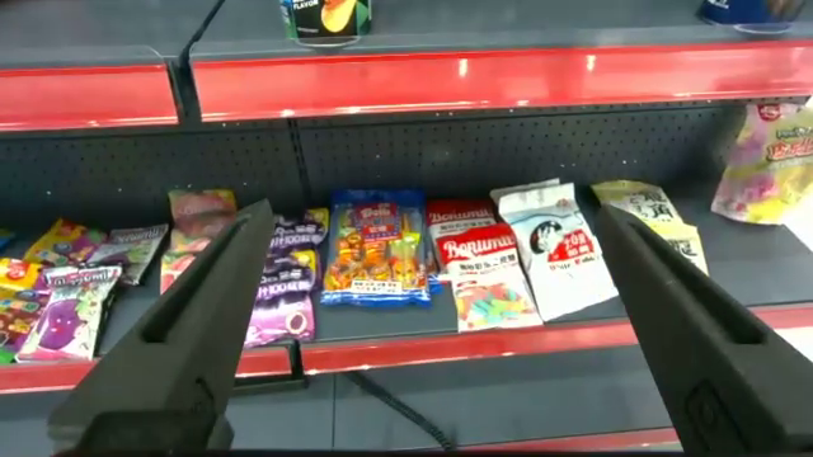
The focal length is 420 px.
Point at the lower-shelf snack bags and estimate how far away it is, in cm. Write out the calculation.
Location: (380, 248)
Endpoints: (329, 247), (426, 247)
Size in the image = 426 − 329 = 97 px
True size ≈ 15.5 cm
Depth = focal length × true size ÷ size in the image = 420 × 15.5 ÷ 97 = 67.1 cm
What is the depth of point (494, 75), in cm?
30.1
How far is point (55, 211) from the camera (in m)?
0.763
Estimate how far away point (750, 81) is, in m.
0.317
